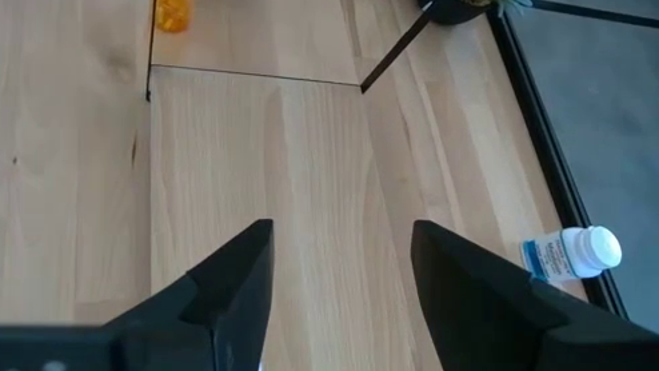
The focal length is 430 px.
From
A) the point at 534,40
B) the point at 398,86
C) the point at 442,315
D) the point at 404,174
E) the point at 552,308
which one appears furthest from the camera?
the point at 534,40

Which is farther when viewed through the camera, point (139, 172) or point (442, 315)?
point (139, 172)

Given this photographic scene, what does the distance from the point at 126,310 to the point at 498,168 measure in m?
0.430

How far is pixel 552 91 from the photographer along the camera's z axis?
2.123 metres

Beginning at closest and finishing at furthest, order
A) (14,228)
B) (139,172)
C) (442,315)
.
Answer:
1. (442,315)
2. (14,228)
3. (139,172)

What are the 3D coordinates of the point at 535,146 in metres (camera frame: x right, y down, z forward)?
(0.264, -0.051, 0.575)

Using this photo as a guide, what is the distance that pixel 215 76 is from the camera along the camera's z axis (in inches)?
14.54

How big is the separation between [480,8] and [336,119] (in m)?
0.281

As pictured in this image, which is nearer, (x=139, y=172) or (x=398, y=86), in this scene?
(x=139, y=172)

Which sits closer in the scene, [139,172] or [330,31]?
[139,172]

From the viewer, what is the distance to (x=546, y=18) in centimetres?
234.0

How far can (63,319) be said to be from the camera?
0.986 ft

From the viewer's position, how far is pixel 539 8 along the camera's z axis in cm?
234.3

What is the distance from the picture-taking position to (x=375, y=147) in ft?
1.545

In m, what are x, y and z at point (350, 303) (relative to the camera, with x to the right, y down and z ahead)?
(0.016, 0.092, 0.346)

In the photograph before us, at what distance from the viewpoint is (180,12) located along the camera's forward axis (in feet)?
1.302

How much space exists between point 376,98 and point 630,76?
8.352 feet

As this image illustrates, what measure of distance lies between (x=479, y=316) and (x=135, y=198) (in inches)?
13.01

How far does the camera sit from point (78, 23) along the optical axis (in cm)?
38.2

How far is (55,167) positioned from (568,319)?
370mm

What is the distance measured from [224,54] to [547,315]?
423 mm

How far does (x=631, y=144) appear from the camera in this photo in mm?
2210

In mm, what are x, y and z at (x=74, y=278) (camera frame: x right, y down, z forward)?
(-190, 69, 312)
